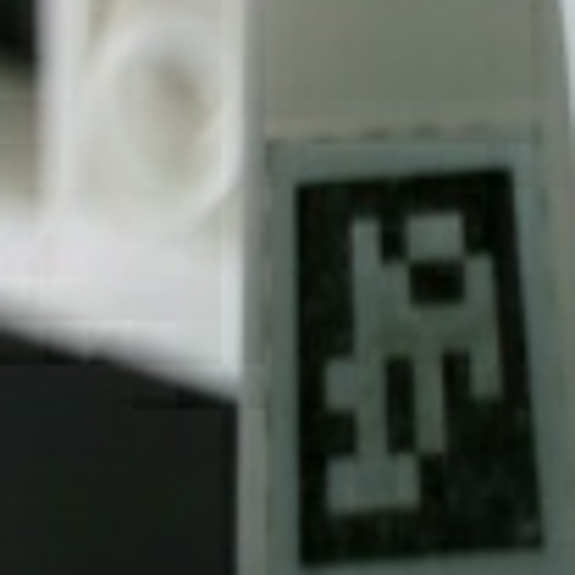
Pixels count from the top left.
Question: What's the distance to pixel (223,290) from the camera position (millimeters)? Tell me briefly.
Answer: Seen from the camera, pixel (223,290) lies at a depth of 214 mm.

Question: What depth does the camera see pixel (345,129) at (millimeters)? Tell me briefly.
Answer: Pixel (345,129) lies at roughly 77 mm from the camera.

Question: How far back from the lens is pixel (124,417) (millimeters)? Tell me briefly.
Answer: The z-distance from the camera to pixel (124,417) is 265 mm.

Question: I'm checking: pixel (58,544) further than 170 mm from the camera? (yes/no)
Answer: yes

